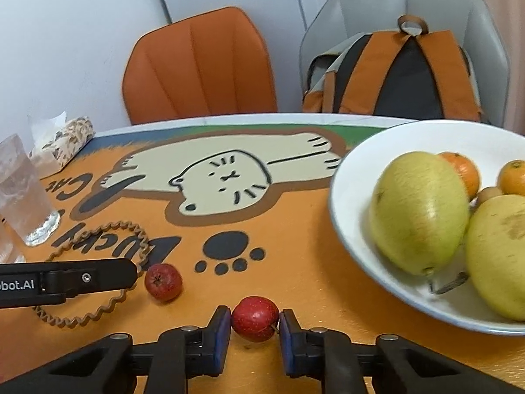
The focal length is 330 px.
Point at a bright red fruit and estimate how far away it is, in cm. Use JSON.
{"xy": [256, 315], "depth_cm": 13.7}
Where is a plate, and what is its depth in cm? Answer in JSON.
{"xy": [491, 146], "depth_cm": 21.6}
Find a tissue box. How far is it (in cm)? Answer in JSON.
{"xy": [67, 142], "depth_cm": 51.4}
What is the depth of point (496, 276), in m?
0.118
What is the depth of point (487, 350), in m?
0.138
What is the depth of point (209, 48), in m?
0.878
